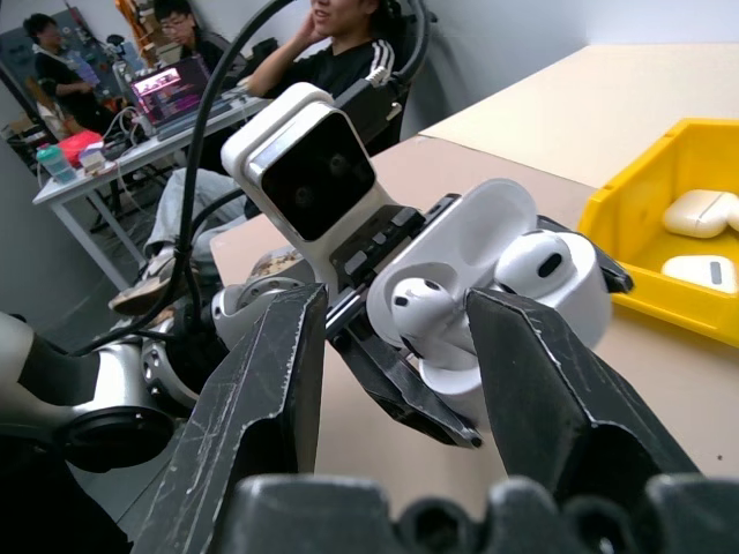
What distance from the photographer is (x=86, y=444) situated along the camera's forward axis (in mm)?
265

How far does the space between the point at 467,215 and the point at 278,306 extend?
6.3 centimetres

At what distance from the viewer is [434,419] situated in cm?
13.0

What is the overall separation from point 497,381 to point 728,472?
0.22m

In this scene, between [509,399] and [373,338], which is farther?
[373,338]

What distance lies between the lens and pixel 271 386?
0.202 feet

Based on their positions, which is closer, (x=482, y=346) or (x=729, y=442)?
(x=482, y=346)

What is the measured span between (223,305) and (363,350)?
13.5 centimetres

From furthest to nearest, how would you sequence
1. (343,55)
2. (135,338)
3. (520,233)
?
(343,55) > (135,338) > (520,233)

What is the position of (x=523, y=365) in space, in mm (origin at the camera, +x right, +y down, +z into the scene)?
(26, 15, 74)

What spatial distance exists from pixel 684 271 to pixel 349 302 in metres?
0.26

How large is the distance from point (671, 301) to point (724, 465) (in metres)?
0.09

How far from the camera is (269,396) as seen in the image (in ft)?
0.20

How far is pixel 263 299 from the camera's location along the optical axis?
261 mm

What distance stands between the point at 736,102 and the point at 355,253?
55.2 centimetres

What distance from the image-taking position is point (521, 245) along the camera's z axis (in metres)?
0.11

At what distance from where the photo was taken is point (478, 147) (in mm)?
641

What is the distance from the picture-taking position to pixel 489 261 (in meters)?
0.12

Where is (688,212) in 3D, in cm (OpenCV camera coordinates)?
(25.2, -4.8, 34.7)

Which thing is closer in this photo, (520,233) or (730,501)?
(730,501)

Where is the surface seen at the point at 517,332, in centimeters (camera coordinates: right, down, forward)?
(2.6, 1.0, 7.6)

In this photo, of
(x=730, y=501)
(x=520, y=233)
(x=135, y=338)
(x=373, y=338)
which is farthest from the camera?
(x=135, y=338)

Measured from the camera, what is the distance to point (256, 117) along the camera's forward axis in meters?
0.16
